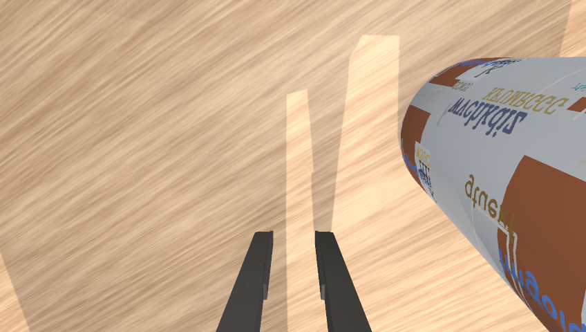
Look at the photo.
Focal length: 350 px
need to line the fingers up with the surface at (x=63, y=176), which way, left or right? Left.
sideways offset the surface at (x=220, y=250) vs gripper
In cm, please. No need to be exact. 3 centimetres left.
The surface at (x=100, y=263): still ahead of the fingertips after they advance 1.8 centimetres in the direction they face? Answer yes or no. No.
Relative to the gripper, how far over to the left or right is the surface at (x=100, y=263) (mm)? 86 millimetres left.
